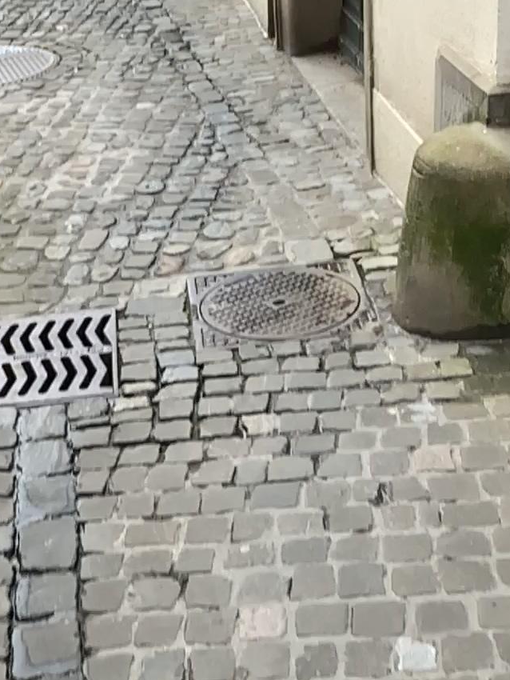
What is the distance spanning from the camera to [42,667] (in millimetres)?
2322

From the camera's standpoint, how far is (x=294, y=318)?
11.7 feet

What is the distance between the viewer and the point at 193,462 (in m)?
2.91

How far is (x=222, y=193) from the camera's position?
14.5ft

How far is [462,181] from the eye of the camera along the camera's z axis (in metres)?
3.21

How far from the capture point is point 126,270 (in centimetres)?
392

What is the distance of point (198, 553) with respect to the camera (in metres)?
2.59

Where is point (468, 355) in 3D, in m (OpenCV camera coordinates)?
(0.54, 0.04, 3.24)

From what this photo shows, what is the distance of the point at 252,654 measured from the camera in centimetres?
228

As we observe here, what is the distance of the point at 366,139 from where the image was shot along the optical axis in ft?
15.7

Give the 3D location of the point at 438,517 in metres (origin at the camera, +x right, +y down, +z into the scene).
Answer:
(0.37, 0.36, 2.62)

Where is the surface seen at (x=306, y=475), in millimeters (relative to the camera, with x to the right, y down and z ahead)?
(112, 294, 2815)
